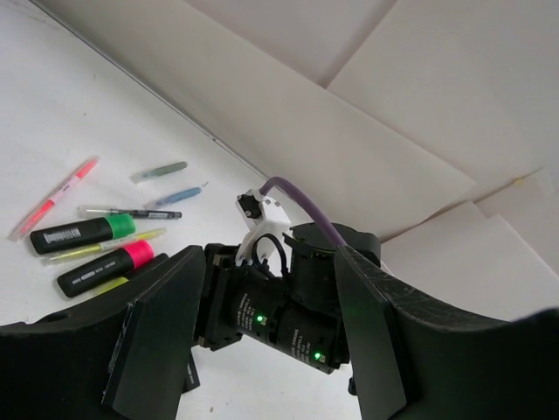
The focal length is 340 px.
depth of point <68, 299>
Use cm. 31.2 cm.
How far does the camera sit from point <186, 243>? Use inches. 18.6 in.
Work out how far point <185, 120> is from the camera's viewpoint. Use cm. 64.8 cm.
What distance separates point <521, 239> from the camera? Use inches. 35.1 in.
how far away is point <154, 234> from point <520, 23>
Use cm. 72.3 cm.
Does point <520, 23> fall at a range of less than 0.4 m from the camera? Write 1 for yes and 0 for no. 0
